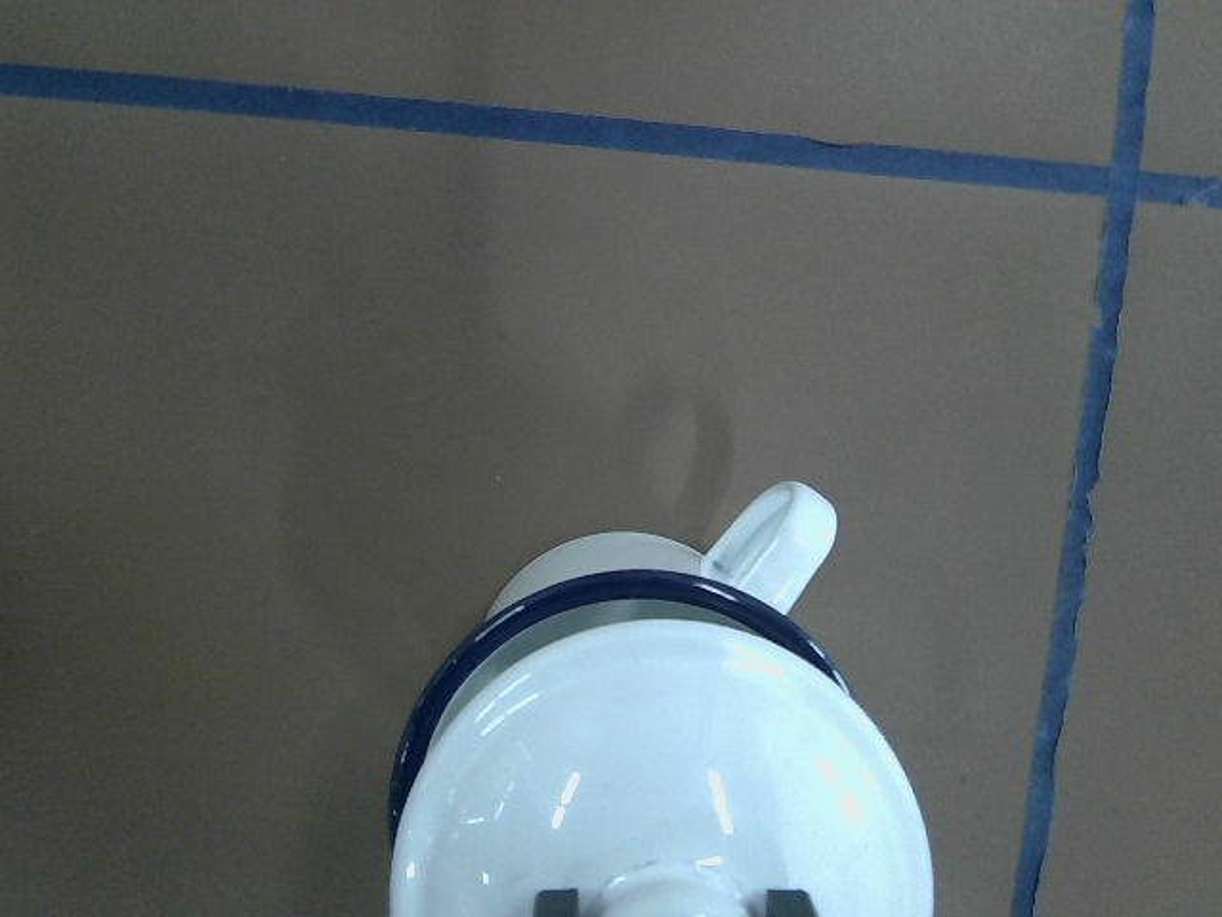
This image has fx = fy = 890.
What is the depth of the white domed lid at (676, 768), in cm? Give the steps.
Physical span ≈ 9.5 cm
Edge pixels: (421, 768), (900, 768)
Span in the image = 900 - 421 = 479 px
Distance = focal length · physical span / span in the image = 890 · 9.5 / 479 = 17.7 cm
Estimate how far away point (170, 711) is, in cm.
29.7
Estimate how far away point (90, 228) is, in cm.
28.2
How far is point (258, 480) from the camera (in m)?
0.290
